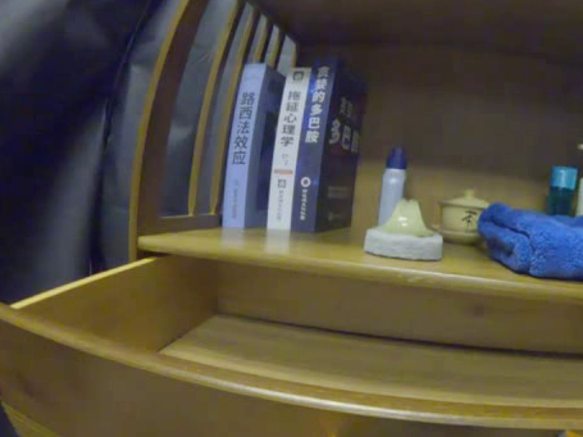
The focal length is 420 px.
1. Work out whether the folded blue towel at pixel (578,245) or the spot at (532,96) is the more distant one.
spot at (532,96)
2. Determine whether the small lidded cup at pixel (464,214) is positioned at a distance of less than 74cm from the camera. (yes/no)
yes
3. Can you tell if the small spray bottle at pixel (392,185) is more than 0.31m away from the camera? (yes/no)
yes
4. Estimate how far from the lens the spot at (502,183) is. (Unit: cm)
60.3
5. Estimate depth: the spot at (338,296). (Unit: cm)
45.5
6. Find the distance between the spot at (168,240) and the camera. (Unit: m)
0.414
